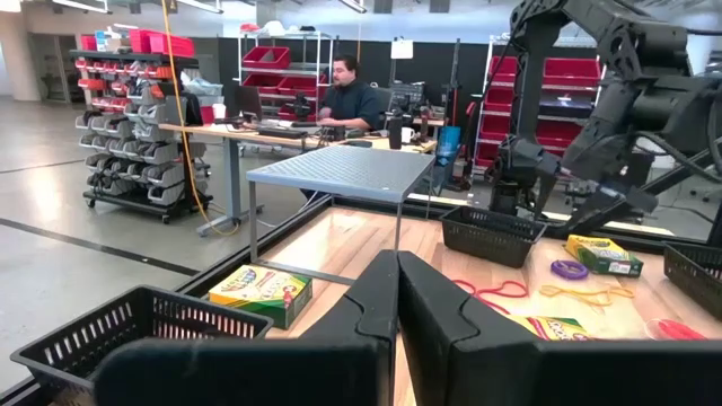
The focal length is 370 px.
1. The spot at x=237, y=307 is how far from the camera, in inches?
15.6 inches from the camera.
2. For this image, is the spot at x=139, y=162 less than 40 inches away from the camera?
no
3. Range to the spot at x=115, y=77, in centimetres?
Roughly 264.5 centimetres from the viewpoint.
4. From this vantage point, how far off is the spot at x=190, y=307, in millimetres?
About 341 millimetres.
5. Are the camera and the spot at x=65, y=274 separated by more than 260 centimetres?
no
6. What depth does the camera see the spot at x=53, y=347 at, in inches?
Looks like 11.1 inches.
